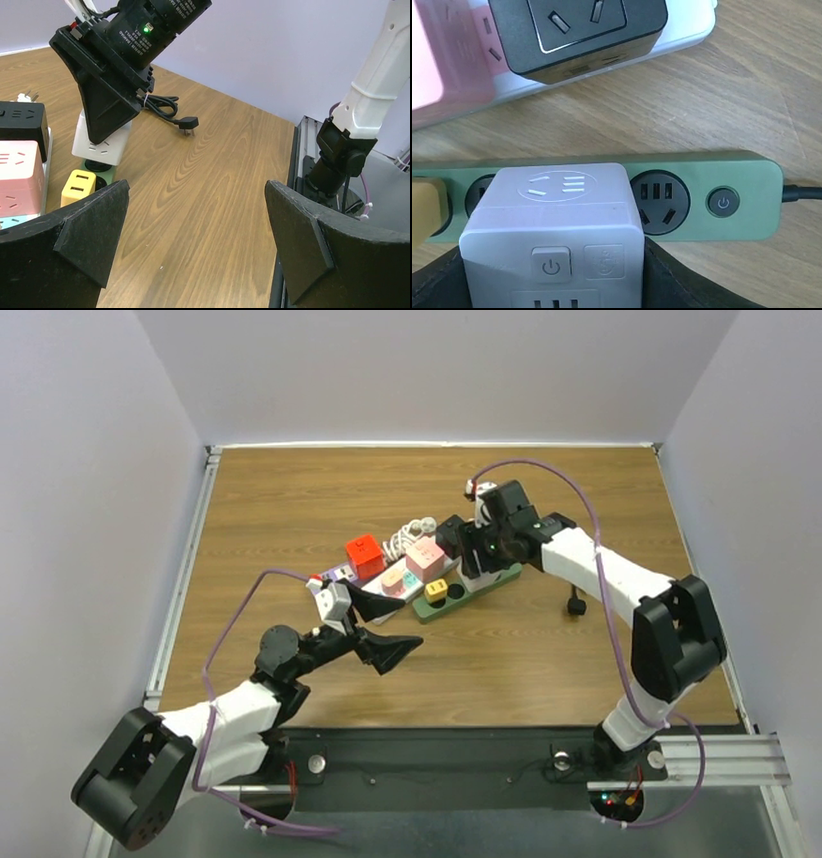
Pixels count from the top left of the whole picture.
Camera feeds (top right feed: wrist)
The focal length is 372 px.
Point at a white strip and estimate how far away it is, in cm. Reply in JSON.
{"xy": [682, 25], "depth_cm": 17.8}
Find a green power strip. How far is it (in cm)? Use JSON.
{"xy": [739, 201], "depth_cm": 19.9}
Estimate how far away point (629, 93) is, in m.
0.22
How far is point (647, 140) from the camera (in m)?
0.22
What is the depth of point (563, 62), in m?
0.13
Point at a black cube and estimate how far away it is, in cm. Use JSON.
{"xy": [570, 12], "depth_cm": 12.6}
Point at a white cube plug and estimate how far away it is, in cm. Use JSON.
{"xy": [553, 256], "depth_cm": 11.5}
